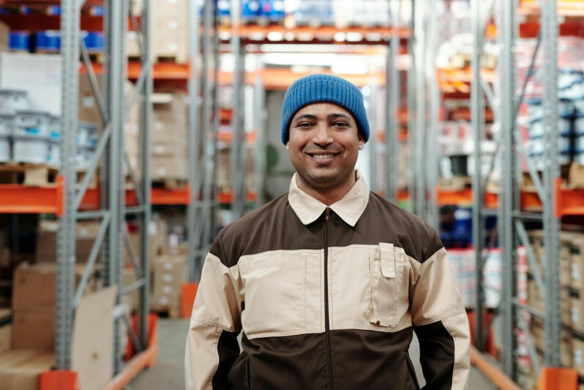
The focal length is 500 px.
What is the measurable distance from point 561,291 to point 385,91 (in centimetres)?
487

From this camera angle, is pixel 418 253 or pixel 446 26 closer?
pixel 418 253

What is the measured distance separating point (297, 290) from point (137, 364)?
3159mm

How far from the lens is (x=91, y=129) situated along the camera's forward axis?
12.7ft

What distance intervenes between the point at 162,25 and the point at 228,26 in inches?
82.2

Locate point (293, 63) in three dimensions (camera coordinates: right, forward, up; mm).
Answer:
(52, 13859, 3608)

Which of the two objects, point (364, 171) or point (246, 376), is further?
point (364, 171)

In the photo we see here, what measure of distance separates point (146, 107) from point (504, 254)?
11.5ft

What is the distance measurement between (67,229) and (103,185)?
805mm

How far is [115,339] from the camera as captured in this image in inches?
157

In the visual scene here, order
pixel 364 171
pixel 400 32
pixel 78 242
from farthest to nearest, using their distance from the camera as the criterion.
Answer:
pixel 364 171, pixel 400 32, pixel 78 242

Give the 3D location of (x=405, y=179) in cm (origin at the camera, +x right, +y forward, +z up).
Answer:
(234, 1034, 32)

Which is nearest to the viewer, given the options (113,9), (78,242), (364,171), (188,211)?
(113,9)

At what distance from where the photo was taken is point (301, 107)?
1.72 metres

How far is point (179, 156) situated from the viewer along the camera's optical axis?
6316 mm

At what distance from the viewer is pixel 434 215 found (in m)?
6.43

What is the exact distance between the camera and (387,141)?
7.81 meters

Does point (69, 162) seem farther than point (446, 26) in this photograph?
No

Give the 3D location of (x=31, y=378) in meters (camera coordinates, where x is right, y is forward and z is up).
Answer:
(-1.66, 3.22, -1.17)

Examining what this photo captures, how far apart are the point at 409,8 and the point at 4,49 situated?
6028mm

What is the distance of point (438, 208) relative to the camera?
648cm

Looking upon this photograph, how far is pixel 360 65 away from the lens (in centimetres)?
1351

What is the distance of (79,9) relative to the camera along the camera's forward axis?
3.19 metres
